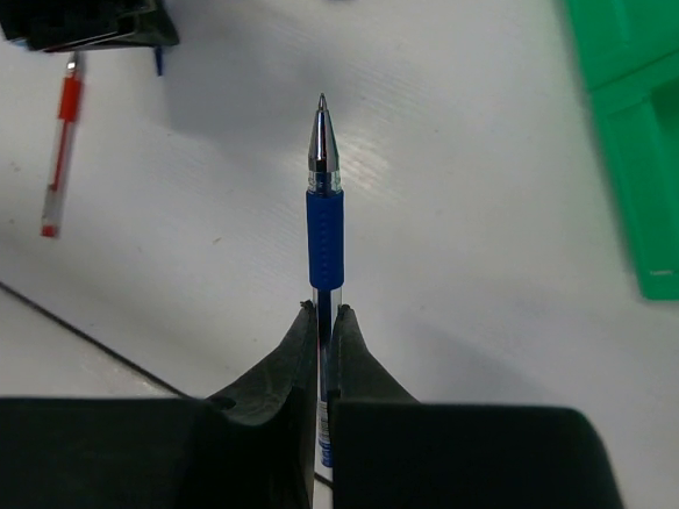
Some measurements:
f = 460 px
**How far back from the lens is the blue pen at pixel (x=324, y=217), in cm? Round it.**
13

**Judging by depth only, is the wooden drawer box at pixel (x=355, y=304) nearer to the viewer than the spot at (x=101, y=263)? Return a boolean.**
Not in the image.

